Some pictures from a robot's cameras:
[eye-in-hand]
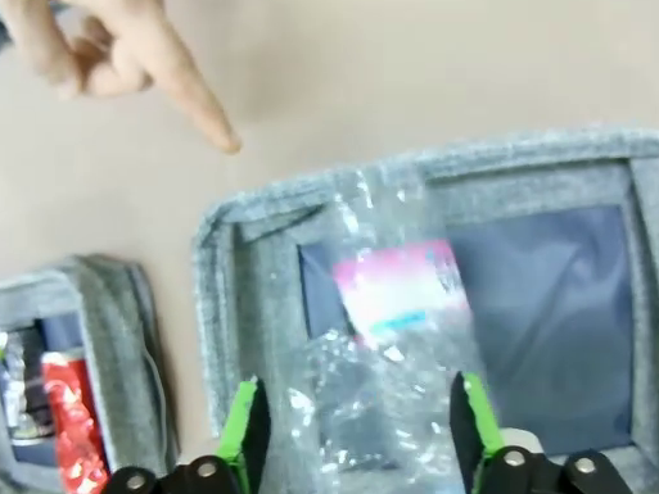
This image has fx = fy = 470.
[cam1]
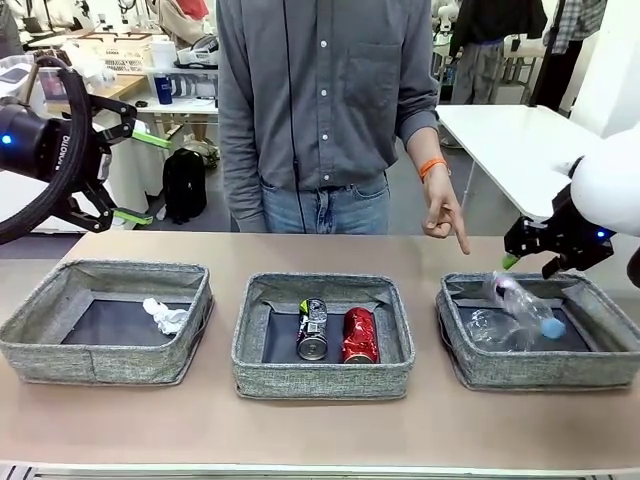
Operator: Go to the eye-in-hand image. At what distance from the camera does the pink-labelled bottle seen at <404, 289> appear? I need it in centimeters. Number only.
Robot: 24.2
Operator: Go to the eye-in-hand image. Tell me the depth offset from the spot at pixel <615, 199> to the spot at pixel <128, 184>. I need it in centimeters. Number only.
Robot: 10.8
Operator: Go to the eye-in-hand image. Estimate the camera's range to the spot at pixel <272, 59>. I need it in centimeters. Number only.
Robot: 32.3
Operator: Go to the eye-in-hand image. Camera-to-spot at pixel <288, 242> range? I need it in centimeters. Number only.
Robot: 30.4
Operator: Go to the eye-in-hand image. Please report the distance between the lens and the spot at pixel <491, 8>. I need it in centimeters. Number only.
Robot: 28.1
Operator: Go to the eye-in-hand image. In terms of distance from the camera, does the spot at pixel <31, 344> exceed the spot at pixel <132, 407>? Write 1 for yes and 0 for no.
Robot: 1
